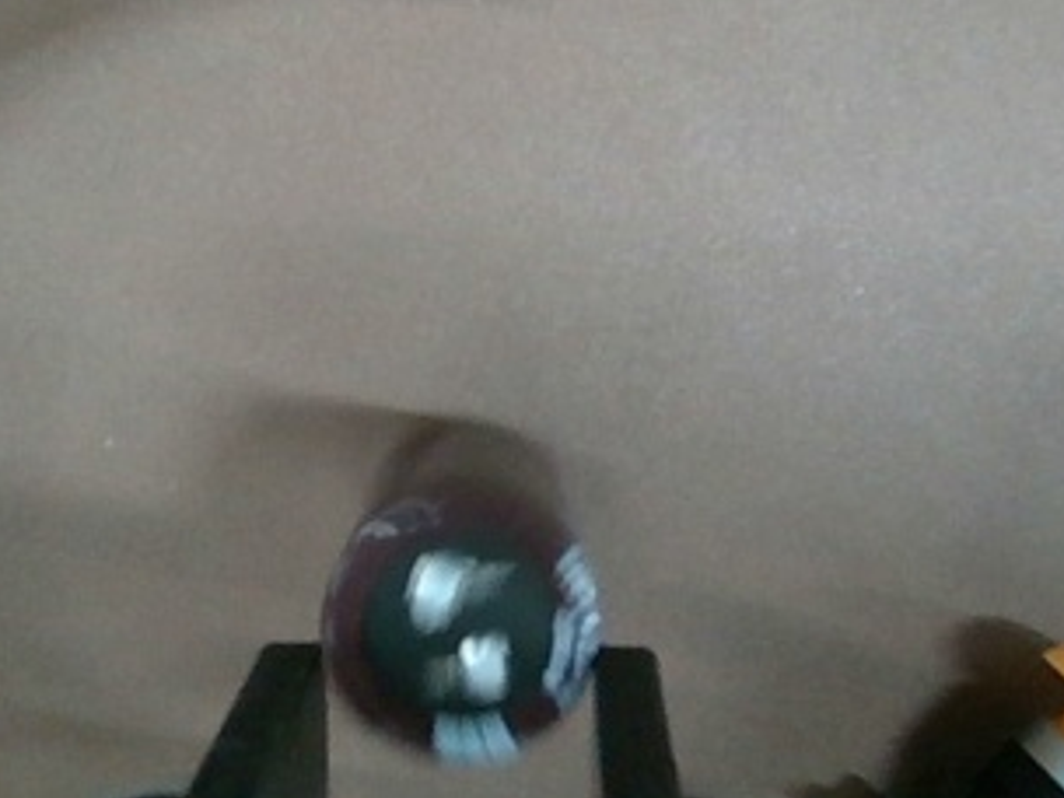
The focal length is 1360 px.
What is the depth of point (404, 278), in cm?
18.8
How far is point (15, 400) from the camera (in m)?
0.179
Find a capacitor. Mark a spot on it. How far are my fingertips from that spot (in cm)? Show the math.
Where the fingertips would meet: pixel (454, 776), depth ≈ 16.4 cm
Capacitor: pixel (460, 628), depth ≈ 14.2 cm
Forward = object depth - fingertip depth = 14.2 - 16.4 = -2.2 cm
Right of the fingertips ≈ 0.2 cm
Down from the fingertips ≈ -2.4 cm
Straight-line distance = √(forward² + right² + down²) = √((-2.2)² + 0.2² + (-2.4)²) = 3.3 cm
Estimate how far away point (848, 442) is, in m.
0.204
